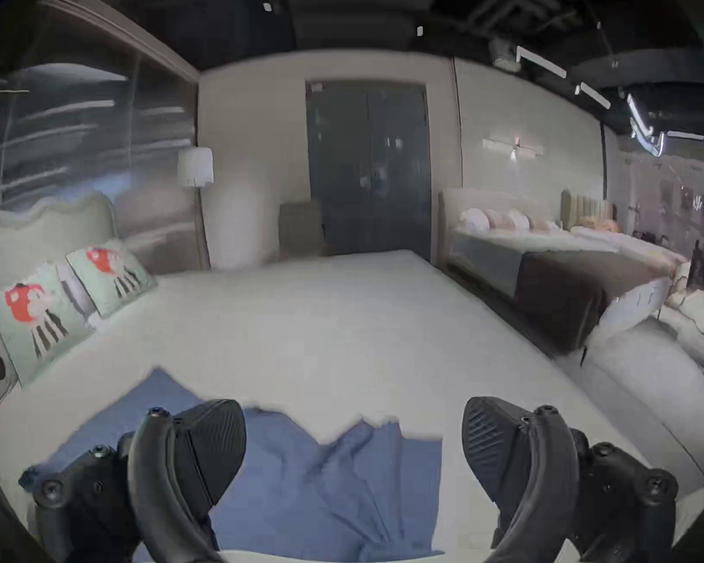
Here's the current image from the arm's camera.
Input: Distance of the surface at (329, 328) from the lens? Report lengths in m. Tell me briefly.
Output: Somewhere near 0.61m.
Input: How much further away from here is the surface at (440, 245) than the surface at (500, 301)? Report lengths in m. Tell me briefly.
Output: Just about 1.15m.
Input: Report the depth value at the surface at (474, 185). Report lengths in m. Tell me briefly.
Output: The depth is 2.76m.
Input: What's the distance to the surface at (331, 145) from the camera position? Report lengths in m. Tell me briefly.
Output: The surface at (331, 145) sits about 2.52m away.
